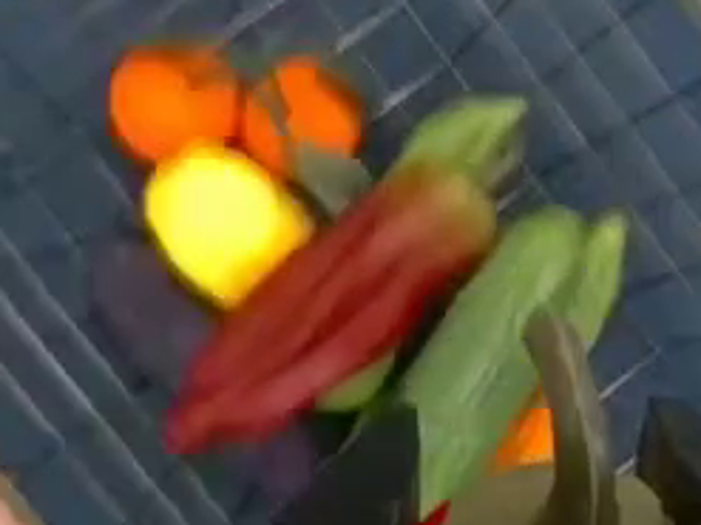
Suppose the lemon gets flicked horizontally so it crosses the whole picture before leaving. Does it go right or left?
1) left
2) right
2) right
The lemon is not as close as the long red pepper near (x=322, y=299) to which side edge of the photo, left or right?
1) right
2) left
1) right
